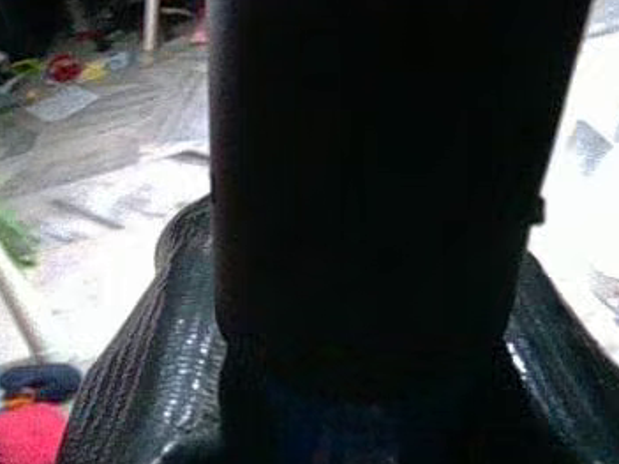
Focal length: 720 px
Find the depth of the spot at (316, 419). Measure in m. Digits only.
0.063
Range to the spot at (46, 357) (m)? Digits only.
1.269
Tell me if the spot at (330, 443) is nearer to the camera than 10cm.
yes
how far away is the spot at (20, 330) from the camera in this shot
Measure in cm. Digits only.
123.8
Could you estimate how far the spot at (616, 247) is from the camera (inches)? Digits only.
42.3
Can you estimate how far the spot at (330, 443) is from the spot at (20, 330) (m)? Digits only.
1.289
